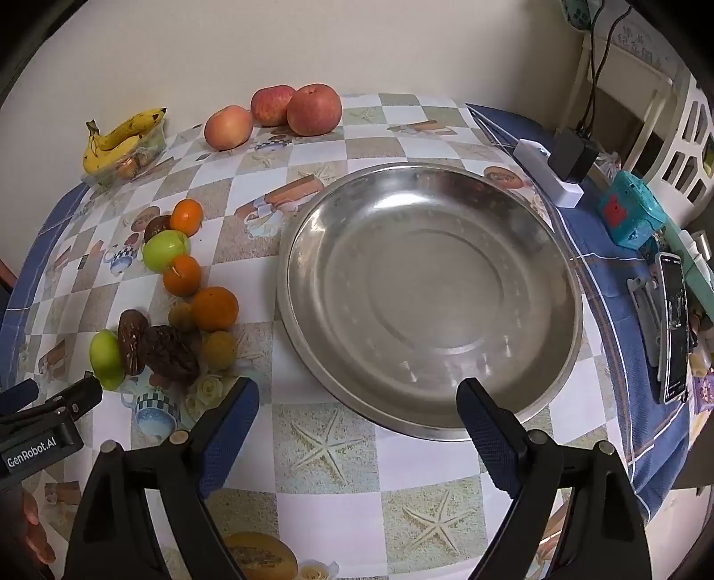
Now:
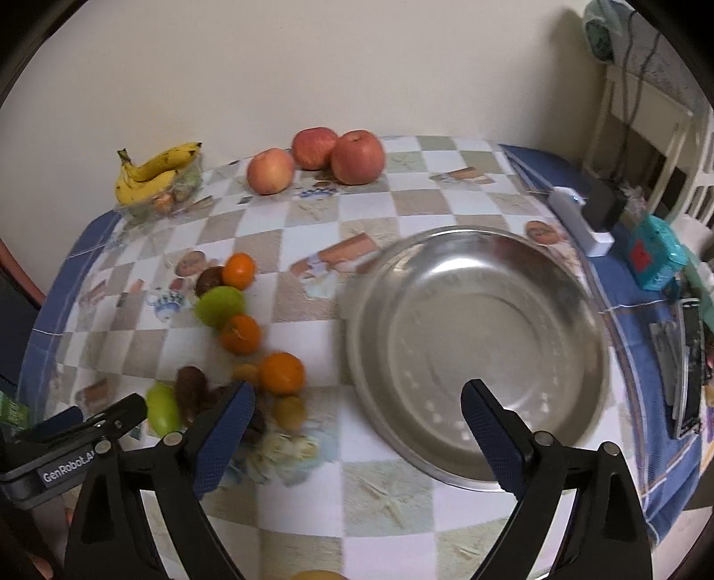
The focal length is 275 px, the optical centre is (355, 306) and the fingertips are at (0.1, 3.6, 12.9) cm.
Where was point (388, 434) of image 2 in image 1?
[322, 374]
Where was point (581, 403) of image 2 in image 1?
[549, 348]
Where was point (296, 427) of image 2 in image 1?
[227, 366]
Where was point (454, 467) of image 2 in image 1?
[402, 412]
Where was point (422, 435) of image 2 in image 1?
[361, 375]
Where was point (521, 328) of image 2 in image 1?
[480, 267]
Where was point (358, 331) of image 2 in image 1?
[289, 264]
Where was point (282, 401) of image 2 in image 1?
[212, 337]
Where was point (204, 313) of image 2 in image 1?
[149, 258]
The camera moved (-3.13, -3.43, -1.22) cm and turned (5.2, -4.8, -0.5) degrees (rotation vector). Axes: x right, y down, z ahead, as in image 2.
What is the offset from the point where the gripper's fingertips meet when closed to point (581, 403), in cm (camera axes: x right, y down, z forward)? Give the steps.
Match in image 1: (549, 348)
Lens distortion: too large to triangulate
Estimated depth: about 15.9 cm
Right of the camera: about 18.7 cm
Down from the camera: about 8.1 cm
Offset = (right, down, depth) - fingertips = (18.7, 8.1, 15.9) - (0.1, 3.6, 12.9) = (18.6, 4.5, 3.0) cm
Between the fingers? no
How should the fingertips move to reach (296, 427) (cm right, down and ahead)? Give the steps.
Match in image 1: (227, 366)
Lens distortion: too large to triangulate
Estimated depth: about 18.5 cm
Right of the camera: about -4.4 cm
Down from the camera: about 8.9 cm
Offset = (right, down, depth) - fingertips = (-4.4, 8.9, 18.5) - (0.1, 3.6, 12.9) = (-4.5, 5.3, 5.6) cm
Between the fingers? no
